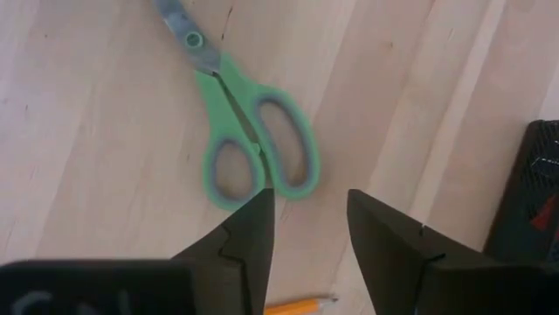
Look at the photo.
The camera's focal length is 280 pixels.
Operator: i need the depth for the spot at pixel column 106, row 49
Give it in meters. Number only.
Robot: 0.177
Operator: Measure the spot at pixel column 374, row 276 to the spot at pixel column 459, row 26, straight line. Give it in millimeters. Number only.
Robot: 187
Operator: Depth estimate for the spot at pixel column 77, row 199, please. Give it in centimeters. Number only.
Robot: 17.8
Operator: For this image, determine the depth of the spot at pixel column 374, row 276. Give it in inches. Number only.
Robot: 3.3
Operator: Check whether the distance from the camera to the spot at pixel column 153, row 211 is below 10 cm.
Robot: no
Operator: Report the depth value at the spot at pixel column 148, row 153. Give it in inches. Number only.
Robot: 7.1
